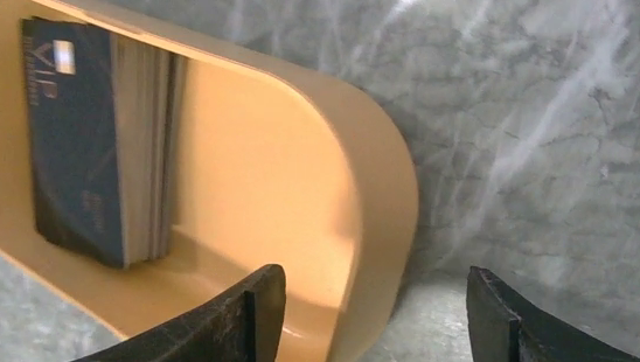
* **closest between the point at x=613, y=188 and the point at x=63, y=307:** the point at x=613, y=188
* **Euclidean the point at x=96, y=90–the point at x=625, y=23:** 167 mm
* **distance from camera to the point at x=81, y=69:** 192 mm
